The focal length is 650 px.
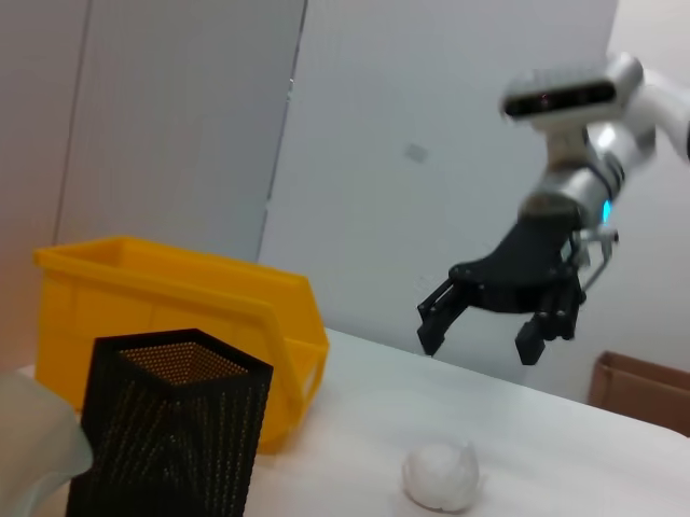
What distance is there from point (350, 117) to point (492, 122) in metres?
0.186

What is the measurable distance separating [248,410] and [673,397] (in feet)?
7.517

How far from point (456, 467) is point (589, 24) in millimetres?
574

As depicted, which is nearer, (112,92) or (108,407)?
(108,407)

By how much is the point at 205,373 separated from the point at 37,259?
175 millimetres

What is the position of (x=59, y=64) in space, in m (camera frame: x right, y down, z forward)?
(-0.222, -0.158, 0.530)

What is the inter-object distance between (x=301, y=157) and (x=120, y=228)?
33.0cm

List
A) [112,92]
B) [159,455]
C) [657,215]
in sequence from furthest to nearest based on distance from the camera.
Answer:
1. [657,215]
2. [112,92]
3. [159,455]

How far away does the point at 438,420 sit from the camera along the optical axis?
2.101 feet

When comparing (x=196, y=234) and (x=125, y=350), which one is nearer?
(x=125, y=350)

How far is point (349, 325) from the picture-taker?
0.910m

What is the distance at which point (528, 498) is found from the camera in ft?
1.697

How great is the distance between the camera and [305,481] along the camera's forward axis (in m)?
0.474

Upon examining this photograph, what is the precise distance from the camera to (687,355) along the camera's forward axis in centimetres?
240.3

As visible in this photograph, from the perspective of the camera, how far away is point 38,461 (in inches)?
14.34

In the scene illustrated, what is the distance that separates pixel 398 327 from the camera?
35.10 inches

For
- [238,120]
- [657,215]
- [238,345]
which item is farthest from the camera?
[657,215]

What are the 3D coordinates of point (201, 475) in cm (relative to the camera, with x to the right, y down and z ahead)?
(-7.1, 11.2, 34.5)

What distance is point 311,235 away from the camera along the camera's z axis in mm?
916

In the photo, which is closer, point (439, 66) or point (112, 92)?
point (112, 92)

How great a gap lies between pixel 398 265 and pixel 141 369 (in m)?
0.588

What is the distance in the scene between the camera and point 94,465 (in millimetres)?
352

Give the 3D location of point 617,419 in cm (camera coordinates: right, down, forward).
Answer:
(31.6, 17.9, 75.0)
